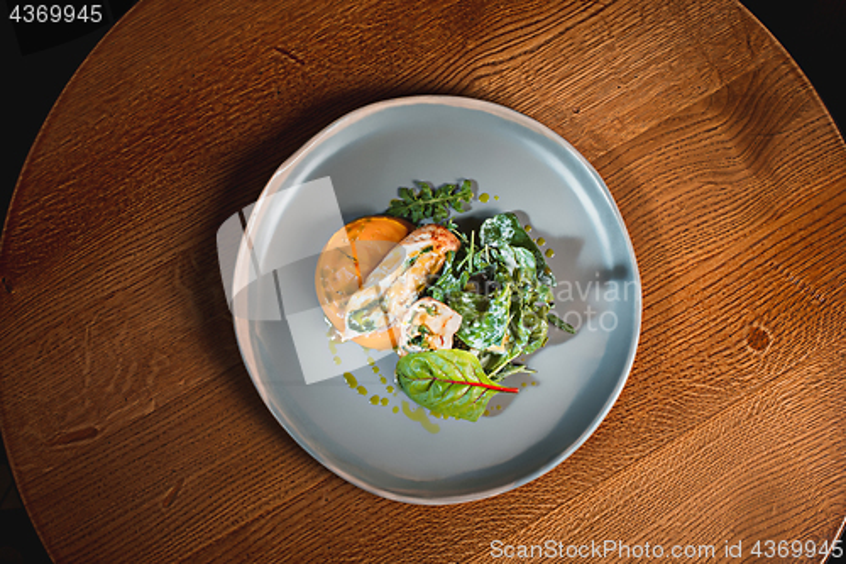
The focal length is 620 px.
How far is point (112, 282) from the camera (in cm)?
40.8
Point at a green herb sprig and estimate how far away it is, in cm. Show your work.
Location: (430, 202)
Opposite edges: (386, 212), (472, 193)
Size in the image = sqrt((472 - 386)**2 + (212 - 193)**2) = 88 px
Physical size ~ 5.9 cm
Distance = focal length * physical size / size in the image = 620 * 5.9 / 88 = 41.6 cm
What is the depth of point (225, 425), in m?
0.406
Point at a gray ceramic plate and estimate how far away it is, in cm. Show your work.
Location: (396, 422)
Opposite edges: (427, 97), (444, 500)
Size in the image = sqrt((444 - 427)**2 + (500 - 97)**2) = 403 px
Physical size ~ 26.9 cm
Distance = focal length * physical size / size in the image = 620 * 26.9 / 403 = 41.4 cm
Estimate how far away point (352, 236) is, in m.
0.408
